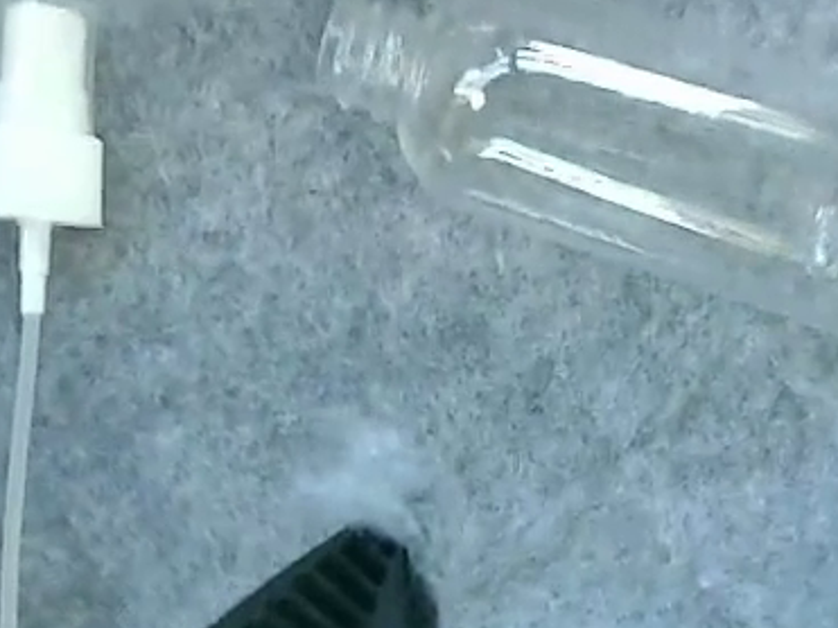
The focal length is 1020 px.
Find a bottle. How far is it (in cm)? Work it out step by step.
Position in the image: (653, 168)
Opposite edges: (608, 256), (686, 22)
Apparent span = √((686 - 608)² + (256 - 22)²) = 247 px
Real span ≈ 4.6 cm
Depth = focal length × real span / apparent span = 1020 × 4.6 / 247 = 19.0 cm
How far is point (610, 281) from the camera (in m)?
0.202
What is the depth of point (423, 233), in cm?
20.1
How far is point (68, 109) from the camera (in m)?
0.185
